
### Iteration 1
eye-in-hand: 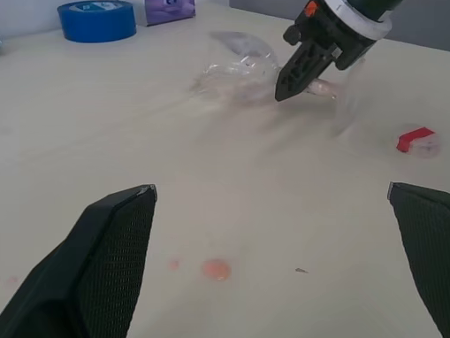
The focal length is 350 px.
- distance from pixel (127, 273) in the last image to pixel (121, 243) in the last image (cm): 0.8

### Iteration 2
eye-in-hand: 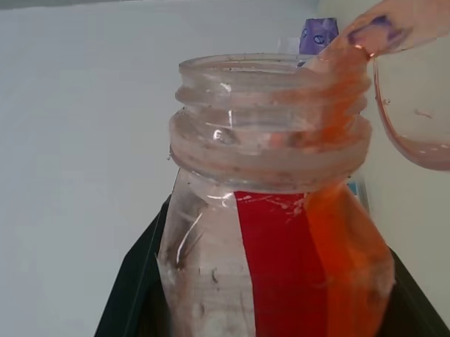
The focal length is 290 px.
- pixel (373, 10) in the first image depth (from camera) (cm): 25.5
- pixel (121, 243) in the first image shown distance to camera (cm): 7.8
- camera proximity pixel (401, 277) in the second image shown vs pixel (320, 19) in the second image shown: pixel (401, 277) in the second image shown
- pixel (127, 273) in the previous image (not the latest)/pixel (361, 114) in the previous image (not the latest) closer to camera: pixel (127, 273) in the previous image (not the latest)
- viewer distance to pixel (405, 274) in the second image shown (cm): 7.2
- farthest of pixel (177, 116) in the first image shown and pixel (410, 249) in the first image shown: pixel (177, 116) in the first image shown
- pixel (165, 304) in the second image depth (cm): 6.5
